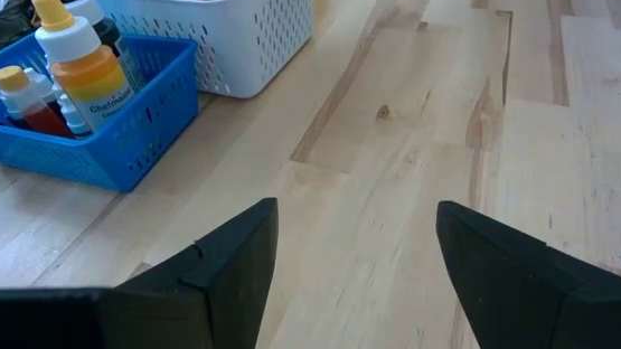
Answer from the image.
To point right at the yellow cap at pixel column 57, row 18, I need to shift 15 centimeters left and 6 centimeters up.
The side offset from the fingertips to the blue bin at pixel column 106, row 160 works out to 14 centimeters left.
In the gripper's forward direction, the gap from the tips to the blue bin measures 10 centimeters.
